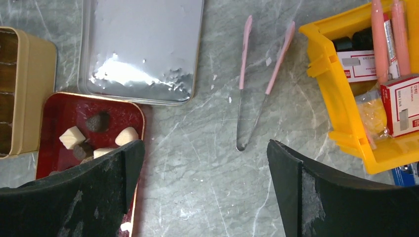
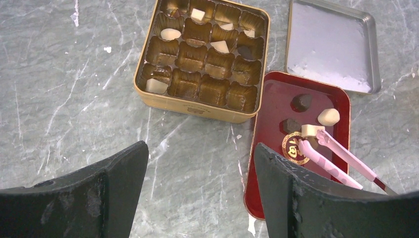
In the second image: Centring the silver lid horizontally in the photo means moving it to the left.
